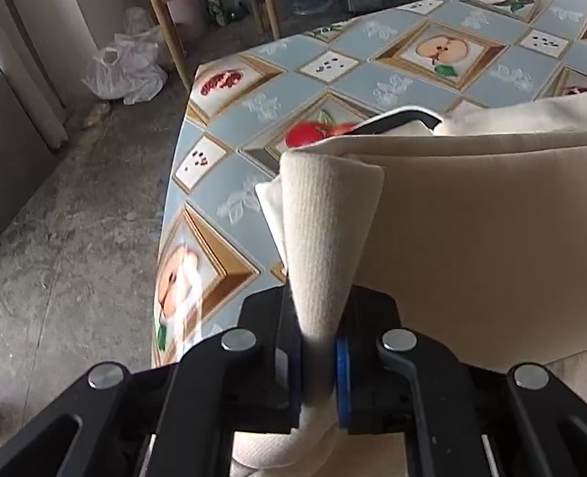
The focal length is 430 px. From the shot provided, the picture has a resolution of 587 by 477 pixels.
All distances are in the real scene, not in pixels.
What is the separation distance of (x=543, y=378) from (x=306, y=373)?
0.050m

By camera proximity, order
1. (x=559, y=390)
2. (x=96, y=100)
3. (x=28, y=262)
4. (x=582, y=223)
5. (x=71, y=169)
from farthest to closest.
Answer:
(x=96, y=100)
(x=71, y=169)
(x=28, y=262)
(x=582, y=223)
(x=559, y=390)

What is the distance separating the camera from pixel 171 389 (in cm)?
7.1

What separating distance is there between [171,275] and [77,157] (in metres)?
1.186

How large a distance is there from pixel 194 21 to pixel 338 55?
1425mm

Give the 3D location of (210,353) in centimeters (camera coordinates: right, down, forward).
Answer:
(-1.6, 2.3, 8.1)

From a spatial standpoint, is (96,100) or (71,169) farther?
(96,100)

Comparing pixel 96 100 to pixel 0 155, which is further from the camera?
pixel 96 100

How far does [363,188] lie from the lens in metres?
0.091

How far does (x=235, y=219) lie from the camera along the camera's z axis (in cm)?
38.0

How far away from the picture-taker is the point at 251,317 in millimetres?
97

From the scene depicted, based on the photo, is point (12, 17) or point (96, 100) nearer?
point (12, 17)

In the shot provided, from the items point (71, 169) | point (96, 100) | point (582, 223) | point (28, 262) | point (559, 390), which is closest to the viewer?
point (559, 390)

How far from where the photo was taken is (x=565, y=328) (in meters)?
0.141

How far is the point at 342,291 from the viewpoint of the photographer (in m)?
0.093

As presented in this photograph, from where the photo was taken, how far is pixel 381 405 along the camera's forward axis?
0.243 ft

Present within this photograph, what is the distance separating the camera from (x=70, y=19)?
4.212 ft

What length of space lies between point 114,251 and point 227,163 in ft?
2.444

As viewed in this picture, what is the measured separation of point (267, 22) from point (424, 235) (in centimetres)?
178.7

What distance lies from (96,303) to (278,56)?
745 millimetres

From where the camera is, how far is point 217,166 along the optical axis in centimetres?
43.2

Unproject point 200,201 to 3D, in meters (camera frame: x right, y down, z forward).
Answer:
(-0.091, -0.035, 0.410)

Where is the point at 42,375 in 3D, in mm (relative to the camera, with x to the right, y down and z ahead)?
(-592, 354, 860)
